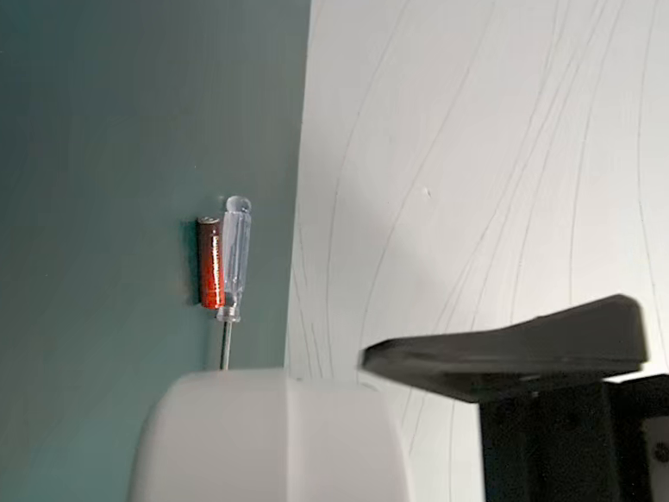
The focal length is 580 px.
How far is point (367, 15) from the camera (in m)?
0.650
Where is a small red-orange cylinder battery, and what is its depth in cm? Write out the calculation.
Location: (211, 277)
Edges: (208, 217), (212, 308)
Size in the image = sqrt((212 - 208)**2 + (308 - 217)**2) = 91 px
Actual size ~ 4.9 cm
Distance = focal length * actual size / size in the image = 580 * 4.9 / 91 = 31.2 cm
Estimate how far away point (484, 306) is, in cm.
67.6
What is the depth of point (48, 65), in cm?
16.1
